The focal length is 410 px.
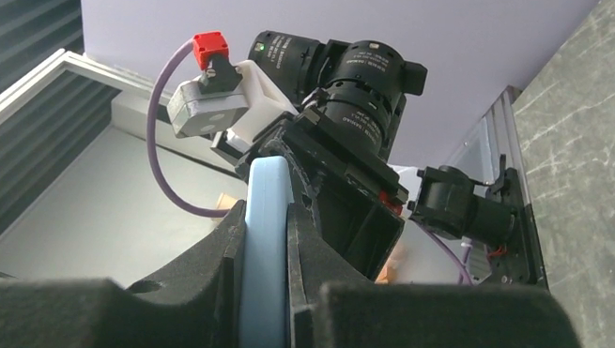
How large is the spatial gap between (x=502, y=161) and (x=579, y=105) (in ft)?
0.420

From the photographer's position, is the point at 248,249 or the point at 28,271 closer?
the point at 248,249

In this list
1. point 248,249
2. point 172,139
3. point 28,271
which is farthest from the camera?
point 172,139

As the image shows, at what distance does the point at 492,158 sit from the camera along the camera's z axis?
71.4 centimetres

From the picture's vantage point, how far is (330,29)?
2.436 ft

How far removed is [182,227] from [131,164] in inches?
31.34

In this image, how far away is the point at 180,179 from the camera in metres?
3.510

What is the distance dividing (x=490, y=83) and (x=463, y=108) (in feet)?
0.229

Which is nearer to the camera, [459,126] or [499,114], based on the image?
[499,114]

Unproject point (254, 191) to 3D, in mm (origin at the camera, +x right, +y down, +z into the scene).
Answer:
(-16, 5, 124)

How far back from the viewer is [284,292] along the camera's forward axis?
0.100m

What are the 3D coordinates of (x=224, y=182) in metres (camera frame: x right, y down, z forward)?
(-0.739, 0.073, 3.598)

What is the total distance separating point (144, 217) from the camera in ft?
10.511

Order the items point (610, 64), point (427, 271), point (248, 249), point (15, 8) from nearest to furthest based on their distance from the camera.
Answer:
point (248, 249) < point (610, 64) < point (427, 271) < point (15, 8)

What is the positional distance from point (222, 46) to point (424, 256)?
725 mm

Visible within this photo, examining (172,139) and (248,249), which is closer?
(248,249)

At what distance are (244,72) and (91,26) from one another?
797mm

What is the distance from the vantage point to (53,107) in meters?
2.969

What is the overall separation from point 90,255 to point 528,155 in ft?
9.968

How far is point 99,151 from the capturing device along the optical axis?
3513mm

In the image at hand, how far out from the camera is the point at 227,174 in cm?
365.8

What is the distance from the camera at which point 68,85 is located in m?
3.029

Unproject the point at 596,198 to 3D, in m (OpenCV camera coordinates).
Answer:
(0.317, 0.026, 0.461)
